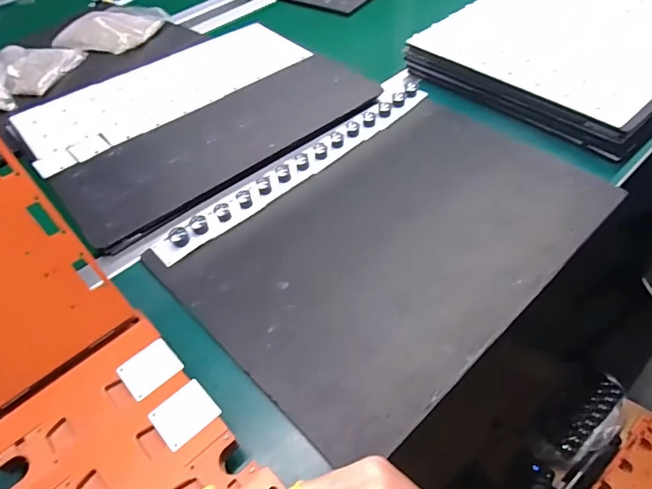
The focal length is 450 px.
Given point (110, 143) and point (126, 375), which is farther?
point (110, 143)

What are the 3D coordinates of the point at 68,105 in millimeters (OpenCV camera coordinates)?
(-419, -224, 745)

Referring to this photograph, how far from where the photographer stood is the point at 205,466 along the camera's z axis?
13.88 inches

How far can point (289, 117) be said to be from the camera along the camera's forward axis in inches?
26.97

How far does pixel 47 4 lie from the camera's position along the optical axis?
122.0cm

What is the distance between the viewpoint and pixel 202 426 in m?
0.371

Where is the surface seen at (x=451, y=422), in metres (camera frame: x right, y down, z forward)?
(0.281, 0.402, 0.985)

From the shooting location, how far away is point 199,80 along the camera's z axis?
2.553 ft

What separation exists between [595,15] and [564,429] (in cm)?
76.1

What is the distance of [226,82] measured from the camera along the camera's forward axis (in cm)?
77.5

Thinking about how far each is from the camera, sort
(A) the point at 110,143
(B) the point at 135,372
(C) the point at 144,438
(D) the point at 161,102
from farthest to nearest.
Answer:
1. (D) the point at 161,102
2. (A) the point at 110,143
3. (B) the point at 135,372
4. (C) the point at 144,438

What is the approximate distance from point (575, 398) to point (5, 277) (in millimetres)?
1040

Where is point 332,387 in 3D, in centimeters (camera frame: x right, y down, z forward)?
(0.6, 13.7, 42.3)

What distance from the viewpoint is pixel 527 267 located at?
0.503 m

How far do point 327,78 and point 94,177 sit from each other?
0.392 metres

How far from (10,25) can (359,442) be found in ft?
4.439

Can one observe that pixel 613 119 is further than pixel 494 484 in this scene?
No

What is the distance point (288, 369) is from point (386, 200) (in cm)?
25.6

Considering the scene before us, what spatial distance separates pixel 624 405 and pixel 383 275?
715 mm

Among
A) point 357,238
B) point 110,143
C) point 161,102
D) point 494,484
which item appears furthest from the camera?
point 494,484

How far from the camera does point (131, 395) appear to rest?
395 millimetres

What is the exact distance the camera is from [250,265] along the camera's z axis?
0.515 m

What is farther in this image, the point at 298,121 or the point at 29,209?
the point at 298,121
